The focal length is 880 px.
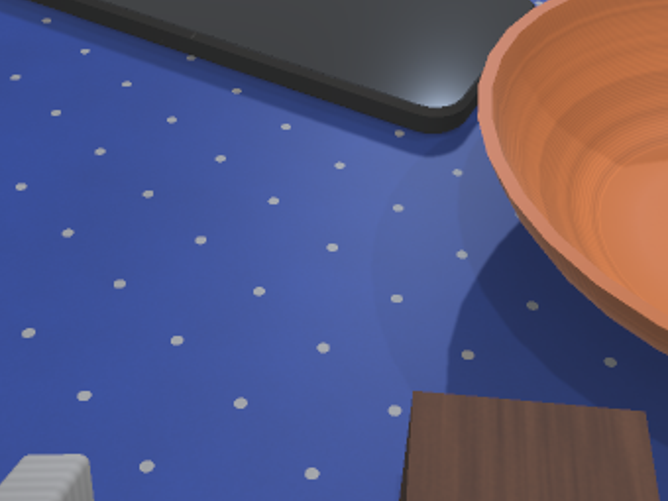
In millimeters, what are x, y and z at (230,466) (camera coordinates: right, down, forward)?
(-19, 40, 160)

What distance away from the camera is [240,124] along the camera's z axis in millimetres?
235

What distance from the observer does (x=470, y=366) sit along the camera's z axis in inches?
6.97

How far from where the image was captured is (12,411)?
16.8cm

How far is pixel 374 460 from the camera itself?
161 millimetres

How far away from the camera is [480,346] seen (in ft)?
0.593

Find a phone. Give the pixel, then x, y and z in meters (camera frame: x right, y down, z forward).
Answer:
[274, 2], at (-0.017, -0.072, 0.264)

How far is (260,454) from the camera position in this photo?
16.2 centimetres

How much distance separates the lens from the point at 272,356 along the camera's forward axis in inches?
7.02

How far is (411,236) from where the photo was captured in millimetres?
205
